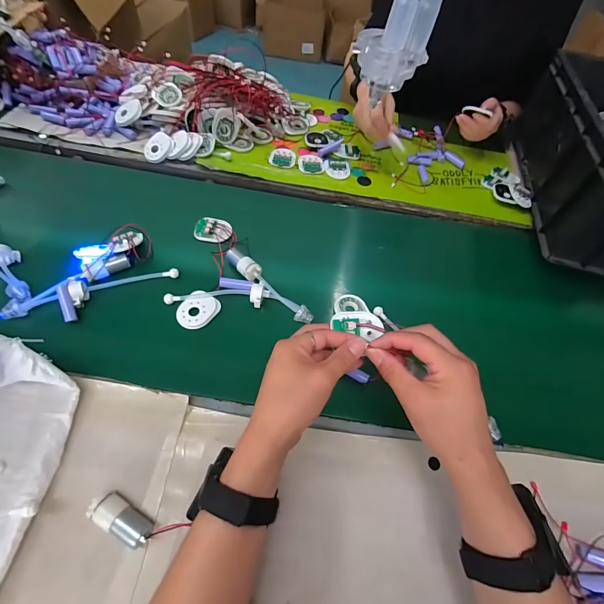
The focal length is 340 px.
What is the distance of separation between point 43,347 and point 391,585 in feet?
1.65

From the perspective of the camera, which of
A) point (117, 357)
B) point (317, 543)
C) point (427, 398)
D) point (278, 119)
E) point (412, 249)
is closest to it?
point (427, 398)

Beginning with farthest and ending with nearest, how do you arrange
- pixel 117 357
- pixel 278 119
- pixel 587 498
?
pixel 278 119, pixel 117 357, pixel 587 498

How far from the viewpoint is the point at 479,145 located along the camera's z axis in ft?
2.73

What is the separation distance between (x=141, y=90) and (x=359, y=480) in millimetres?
787

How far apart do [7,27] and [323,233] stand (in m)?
0.69

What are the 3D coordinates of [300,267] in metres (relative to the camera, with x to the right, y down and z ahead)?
(-0.003, -0.073, 0.714)

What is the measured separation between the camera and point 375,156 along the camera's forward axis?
0.75 meters

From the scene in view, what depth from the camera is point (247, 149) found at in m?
0.68

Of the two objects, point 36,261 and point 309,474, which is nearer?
point 309,474

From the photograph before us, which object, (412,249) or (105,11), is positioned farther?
(105,11)

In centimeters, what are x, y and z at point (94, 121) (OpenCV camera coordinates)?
(-40.3, -35.0, 65.7)

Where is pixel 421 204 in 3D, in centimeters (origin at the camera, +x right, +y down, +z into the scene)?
(22.6, -18.5, 64.2)

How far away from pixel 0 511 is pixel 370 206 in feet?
2.15

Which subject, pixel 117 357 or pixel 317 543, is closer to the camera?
pixel 317 543

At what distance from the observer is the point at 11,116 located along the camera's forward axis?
664 millimetres

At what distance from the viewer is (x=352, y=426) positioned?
40.3 centimetres

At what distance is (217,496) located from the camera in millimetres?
271

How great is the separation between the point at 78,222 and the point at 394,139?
1.846 ft

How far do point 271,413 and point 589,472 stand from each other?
38.5 centimetres

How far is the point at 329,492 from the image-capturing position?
36.7cm

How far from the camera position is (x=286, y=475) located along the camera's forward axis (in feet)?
1.21

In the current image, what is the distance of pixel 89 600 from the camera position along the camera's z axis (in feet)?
0.99
